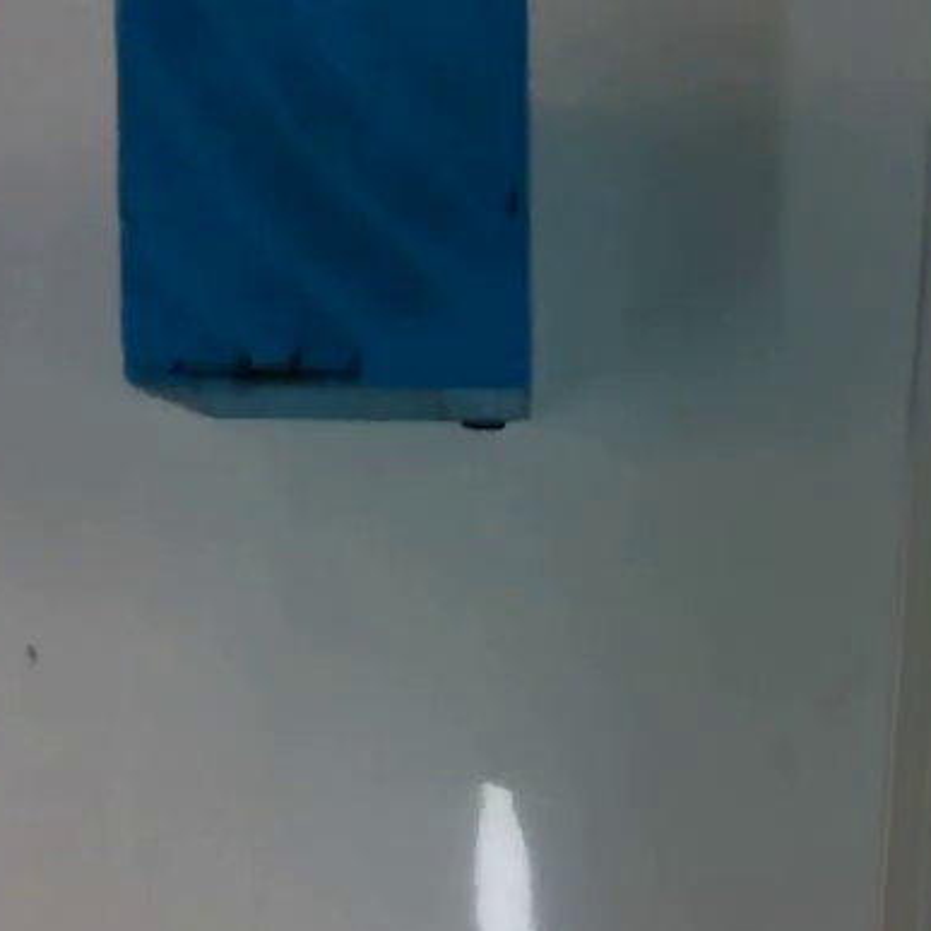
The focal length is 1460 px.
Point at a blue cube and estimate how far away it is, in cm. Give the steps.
Location: (328, 203)
Edges: (121, 214), (528, 214)
Apparent size = 528 - 121 = 407 px
Real size ≈ 5.0 cm
Distance = focal length · real size / apparent size = 1460 · 5.0 / 407 = 17.9 cm
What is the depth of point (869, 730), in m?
0.242
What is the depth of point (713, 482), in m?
0.239
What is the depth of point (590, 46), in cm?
23.7
